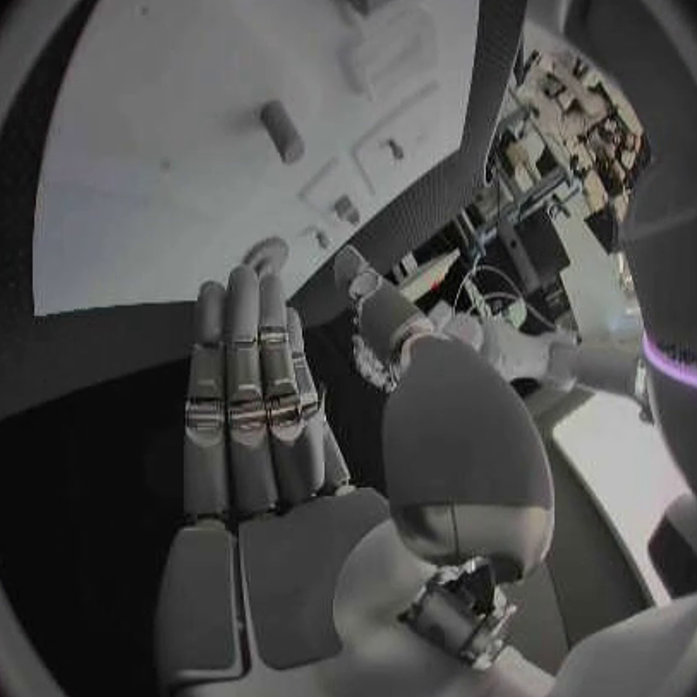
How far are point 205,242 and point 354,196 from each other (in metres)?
0.19

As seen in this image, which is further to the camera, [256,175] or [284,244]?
[284,244]

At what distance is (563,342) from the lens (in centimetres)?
36.9

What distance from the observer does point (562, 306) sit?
7.055 feet

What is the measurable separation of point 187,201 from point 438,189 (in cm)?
44.4

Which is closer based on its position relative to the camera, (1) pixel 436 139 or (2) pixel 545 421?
(1) pixel 436 139

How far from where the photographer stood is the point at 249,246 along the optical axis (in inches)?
9.38

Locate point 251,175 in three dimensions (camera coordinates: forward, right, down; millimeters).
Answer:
(164, -82, -117)

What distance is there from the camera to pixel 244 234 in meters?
0.22

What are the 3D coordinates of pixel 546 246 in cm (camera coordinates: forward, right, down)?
(90.6, 105.3, -44.9)

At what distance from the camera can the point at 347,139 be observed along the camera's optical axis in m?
0.19

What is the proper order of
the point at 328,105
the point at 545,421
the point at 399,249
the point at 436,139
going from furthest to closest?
the point at 545,421
the point at 399,249
the point at 436,139
the point at 328,105

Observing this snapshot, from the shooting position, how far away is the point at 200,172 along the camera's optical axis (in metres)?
0.13

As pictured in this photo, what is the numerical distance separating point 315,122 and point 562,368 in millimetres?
556

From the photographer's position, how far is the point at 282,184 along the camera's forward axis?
195 millimetres

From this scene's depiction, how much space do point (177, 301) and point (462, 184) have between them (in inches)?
22.64

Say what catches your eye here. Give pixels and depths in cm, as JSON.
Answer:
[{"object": "cylinder", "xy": [280, 129], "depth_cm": 11.3}]

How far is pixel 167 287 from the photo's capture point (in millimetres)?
195
